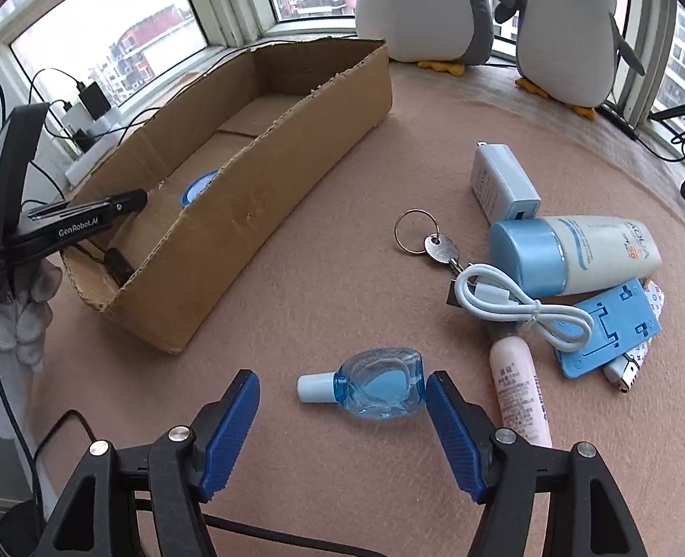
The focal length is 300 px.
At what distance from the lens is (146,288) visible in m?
0.107

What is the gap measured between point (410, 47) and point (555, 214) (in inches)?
10.27

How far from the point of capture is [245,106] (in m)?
0.273

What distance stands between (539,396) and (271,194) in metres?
0.163

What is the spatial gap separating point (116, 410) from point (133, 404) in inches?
0.75

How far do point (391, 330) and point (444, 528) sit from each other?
0.101 metres

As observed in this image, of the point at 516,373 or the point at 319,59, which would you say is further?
the point at 319,59

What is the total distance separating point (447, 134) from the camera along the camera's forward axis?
209mm

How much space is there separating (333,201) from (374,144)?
0.215 feet

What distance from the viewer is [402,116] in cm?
22.8

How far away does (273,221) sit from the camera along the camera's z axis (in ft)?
0.556

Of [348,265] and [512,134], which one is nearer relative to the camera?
[348,265]

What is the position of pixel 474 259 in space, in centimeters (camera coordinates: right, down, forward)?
(7.3, -1.1, 15.4)

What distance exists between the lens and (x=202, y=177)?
0.651ft

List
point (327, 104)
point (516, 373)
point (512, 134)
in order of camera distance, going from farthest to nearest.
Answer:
point (512, 134) → point (327, 104) → point (516, 373)

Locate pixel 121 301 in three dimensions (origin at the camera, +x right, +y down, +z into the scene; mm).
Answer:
(-93, 8, 101)

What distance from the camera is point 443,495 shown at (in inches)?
3.96

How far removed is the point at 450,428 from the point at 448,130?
219mm

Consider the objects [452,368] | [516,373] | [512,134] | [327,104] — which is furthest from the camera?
[512,134]

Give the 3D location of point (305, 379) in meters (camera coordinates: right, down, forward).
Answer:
(-0.016, 0.045, 0.128)

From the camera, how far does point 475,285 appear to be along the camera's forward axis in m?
0.124

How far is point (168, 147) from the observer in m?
0.228
